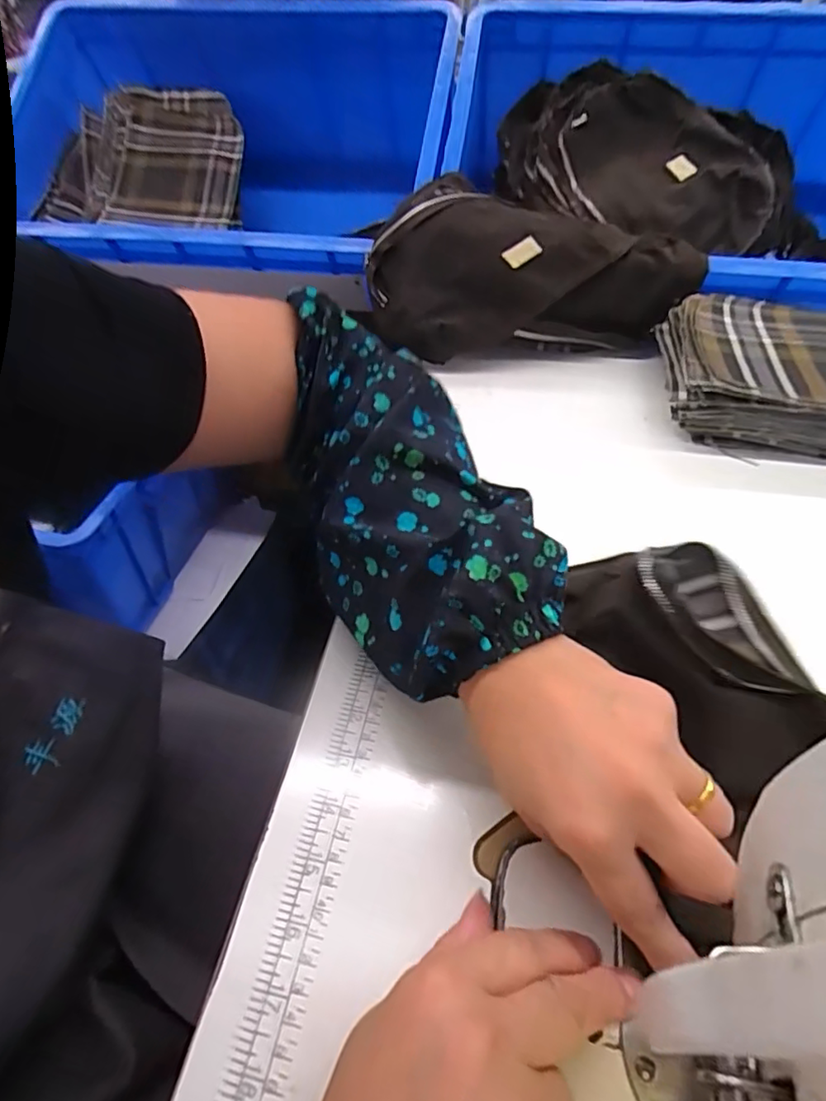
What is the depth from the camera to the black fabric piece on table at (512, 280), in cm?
55.6
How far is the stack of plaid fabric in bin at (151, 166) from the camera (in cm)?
73.1
